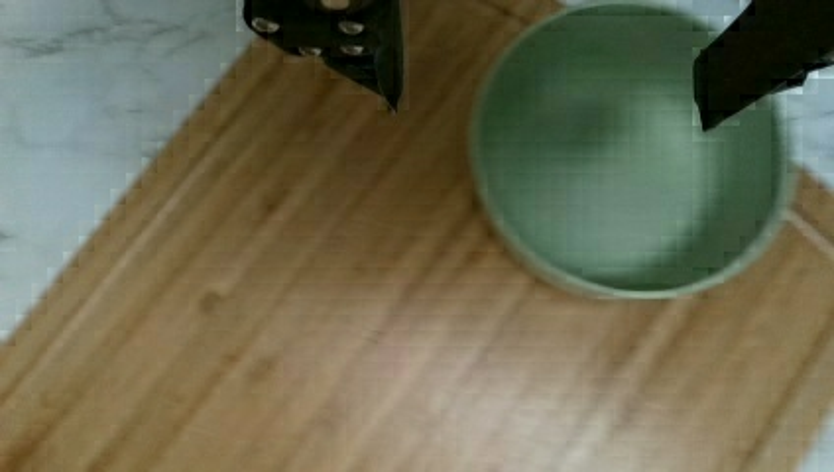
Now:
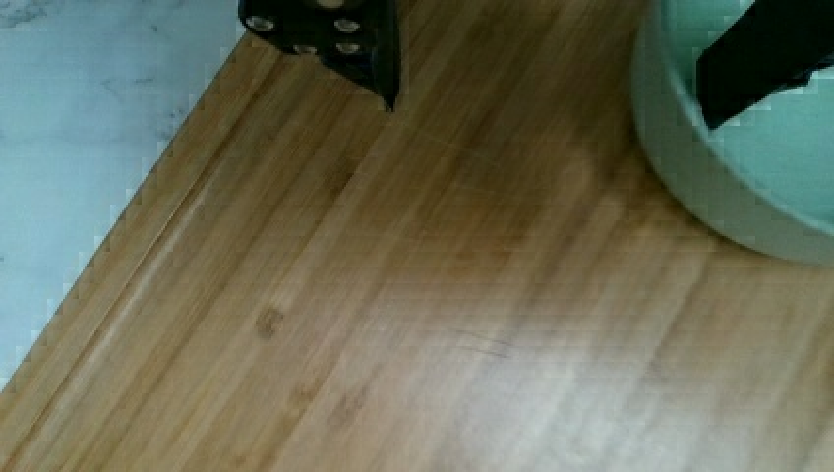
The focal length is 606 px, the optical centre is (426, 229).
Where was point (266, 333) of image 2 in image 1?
[207, 310]
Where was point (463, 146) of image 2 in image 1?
[367, 187]
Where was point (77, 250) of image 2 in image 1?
[72, 235]
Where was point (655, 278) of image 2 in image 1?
[490, 295]
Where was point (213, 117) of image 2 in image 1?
[185, 146]
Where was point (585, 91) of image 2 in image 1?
[459, 155]
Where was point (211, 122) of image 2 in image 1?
[183, 150]
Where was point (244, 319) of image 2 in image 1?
[193, 299]
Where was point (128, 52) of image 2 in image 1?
[125, 85]
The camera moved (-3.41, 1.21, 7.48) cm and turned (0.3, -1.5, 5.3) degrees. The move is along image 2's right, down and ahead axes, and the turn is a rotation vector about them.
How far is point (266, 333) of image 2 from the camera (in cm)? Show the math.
Match in image 1: (207, 310)
Lens distortion: small
Without the rotation = (207, 310) rotated by (-0.3, 1.5, -5.3) degrees = (233, 331)
Shift in x = 233 - 266 = -33 px
Pixels from centre = 233 - 426 = -193 px
Depth = (focal length * move right - pixels from centre * move ahead) / shift = (606 * (-3.41) - (-193) * 7.48) / (-33) = (-2066.46 - (-1443.64)) / (-33) = -622.82 / (-33) = 18.9 cm
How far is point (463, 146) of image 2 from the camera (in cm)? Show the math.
Match in image 1: (367, 187)
Lens distortion: small
Without the rotation = (367, 187) rotated by (-0.3, 1.5, -5.3) degrees = (380, 195)
Shift in x = 380 - 463 = -83 px
Pixels from centre = 380 - 426 = -46 px
Depth = (focal length * move right - pixels from centre * move ahead) / shift = (606 * (-3.41) - (-46) * 7.48) / (-83) = (-2066.46 - (-344.08)) / (-83) = -1722.38 / (-83) = 20.8 cm
